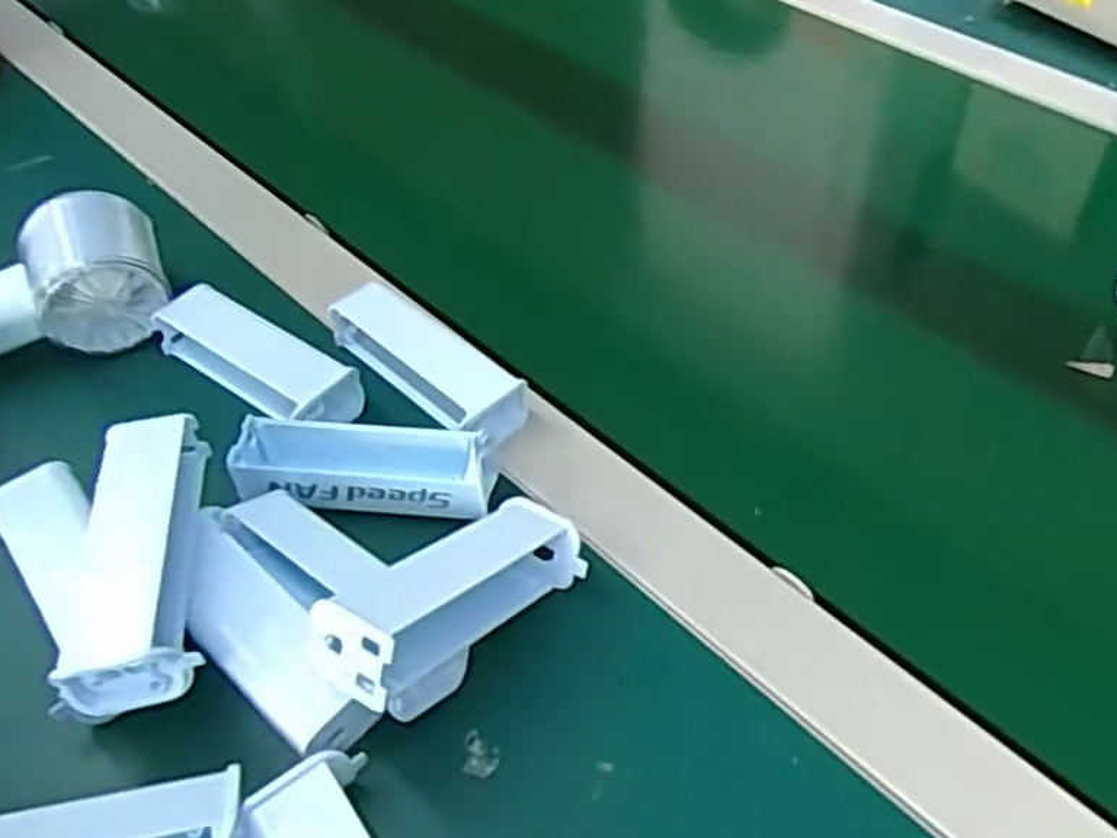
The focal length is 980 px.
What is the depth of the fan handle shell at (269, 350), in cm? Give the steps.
Endpoints: (162, 308), (357, 420)
Physical size ≈ 10.4 cm
Size in pixels = √((357 - 162)² + (420 - 308)²) = 225 px
Distance from the camera = focal length × physical size / size in pixels = 980 × 10.4 / 225 = 45.3 cm
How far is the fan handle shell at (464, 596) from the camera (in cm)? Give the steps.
Endpoints: (324, 680), (581, 541)
Physical size ≈ 10.1 cm
Size in pixels = √((581 - 324)² + (680 - 541)²) = 292 px
Distance from the camera = focal length × physical size / size in pixels = 980 × 10.1 / 292 = 33.9 cm
